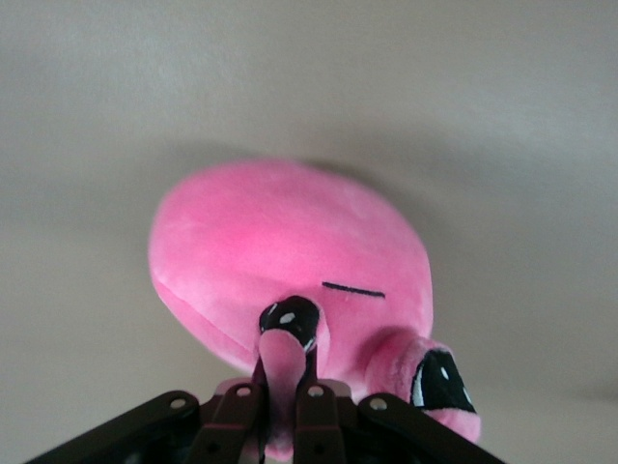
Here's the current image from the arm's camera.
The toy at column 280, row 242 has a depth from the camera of 210 millimeters.
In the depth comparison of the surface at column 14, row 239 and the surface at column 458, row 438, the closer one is the surface at column 458, row 438.
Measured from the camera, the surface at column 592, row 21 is 289 millimeters away.
